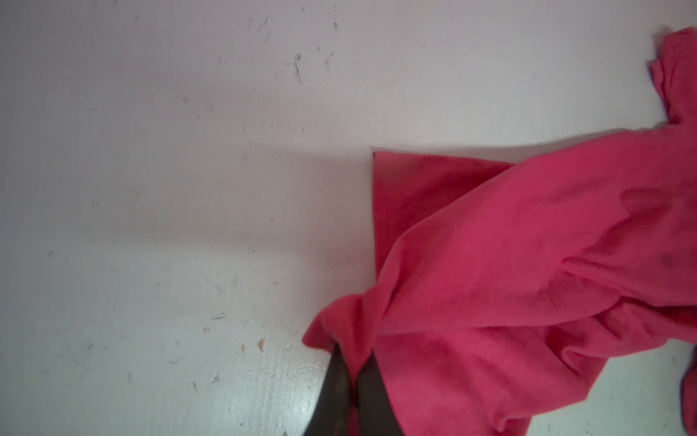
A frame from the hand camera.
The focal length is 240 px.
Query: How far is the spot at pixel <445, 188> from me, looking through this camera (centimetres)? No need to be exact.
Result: 21 centimetres
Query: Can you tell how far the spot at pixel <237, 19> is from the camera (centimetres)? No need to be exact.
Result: 20 centimetres
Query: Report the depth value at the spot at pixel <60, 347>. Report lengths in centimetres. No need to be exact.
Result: 16 centimetres
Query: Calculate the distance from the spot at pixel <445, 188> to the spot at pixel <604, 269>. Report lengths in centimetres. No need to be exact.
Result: 16 centimetres
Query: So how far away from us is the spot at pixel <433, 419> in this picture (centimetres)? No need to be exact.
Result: 18 centimetres
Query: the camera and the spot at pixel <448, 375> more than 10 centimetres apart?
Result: yep
